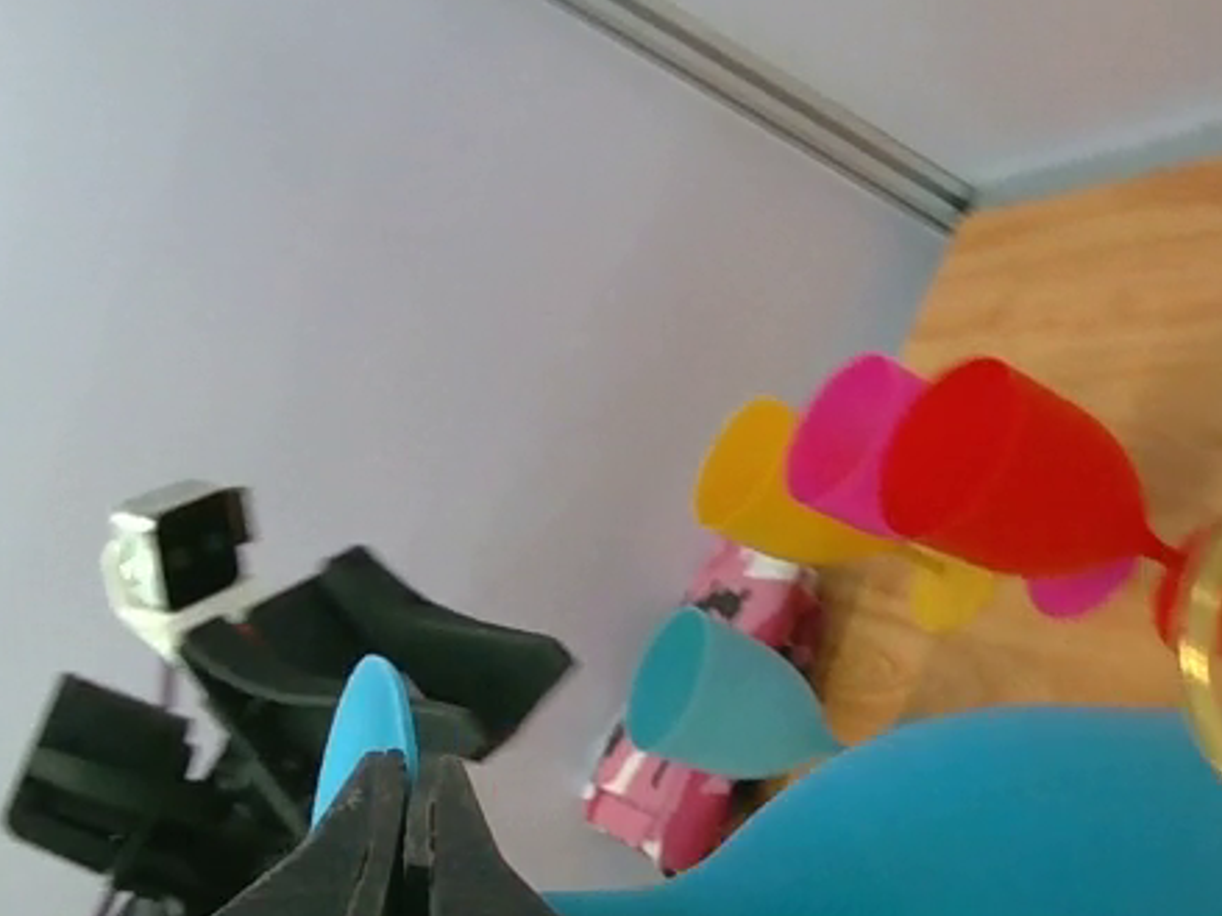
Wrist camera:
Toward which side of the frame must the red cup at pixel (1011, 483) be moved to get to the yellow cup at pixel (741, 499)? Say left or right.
left
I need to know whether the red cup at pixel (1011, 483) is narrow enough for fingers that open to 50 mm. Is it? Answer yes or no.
No
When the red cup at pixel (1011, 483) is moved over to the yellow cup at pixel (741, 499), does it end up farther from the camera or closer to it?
farther
